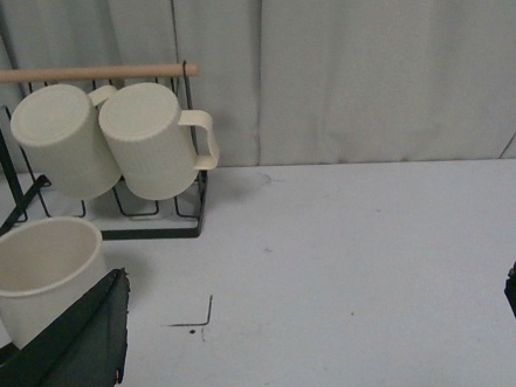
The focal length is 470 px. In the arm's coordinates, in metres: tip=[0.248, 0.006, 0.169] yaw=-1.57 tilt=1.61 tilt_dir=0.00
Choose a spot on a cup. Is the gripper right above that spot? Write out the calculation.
Cup: pixel (33, 273)
Spot straight below the gripper: below the picture
Gap right in the picture: about -0.218 m
Gap up in the picture: about 0.244 m
Picture right, in the arm's axes = (cos(yaw), sin(yaw)) = (cos(-1.57), sin(-1.57)) = (0.001, -1.000)
Picture up, in the arm's axes = (-sin(yaw), cos(yaw)) = (1.000, 0.001)
Move = gap right * picture right + gap up * picture up = -0.218 * (0.001, -1.000) + 0.244 * (1.000, 0.001) = (0.244, 0.218) m
Target = tip + move = (0.248, 0.006) + (0.244, 0.218) = (0.492, 0.224) m
Length of the move = sqrt(0.244^2 + 0.218^2) = 0.327 m
Lined up (within 0.02 m)? 0.327 >= 0.02, so no
